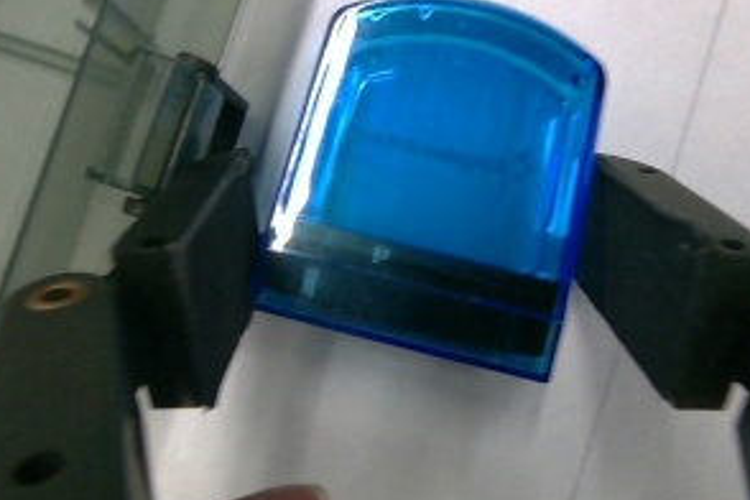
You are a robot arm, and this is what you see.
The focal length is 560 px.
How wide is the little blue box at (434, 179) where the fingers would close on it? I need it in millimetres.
roughly 47 millimeters
